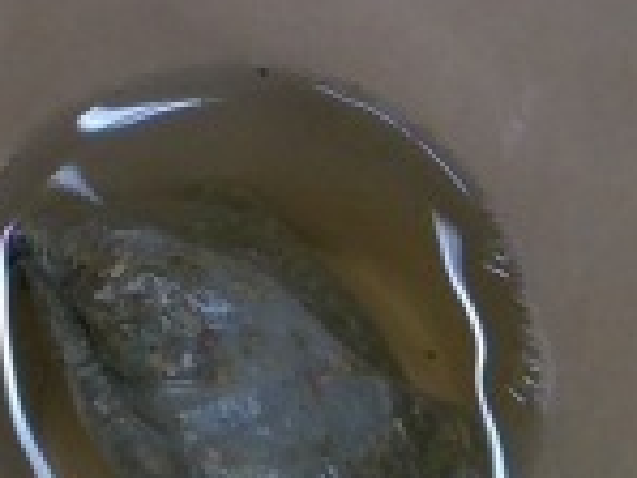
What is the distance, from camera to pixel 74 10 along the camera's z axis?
108 mm

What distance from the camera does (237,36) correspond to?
0.390ft

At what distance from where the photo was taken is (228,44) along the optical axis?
0.12m

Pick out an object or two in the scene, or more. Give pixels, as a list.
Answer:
- soggy tea bag [254,407]
- cup [275,215]

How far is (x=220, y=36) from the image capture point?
0.389ft
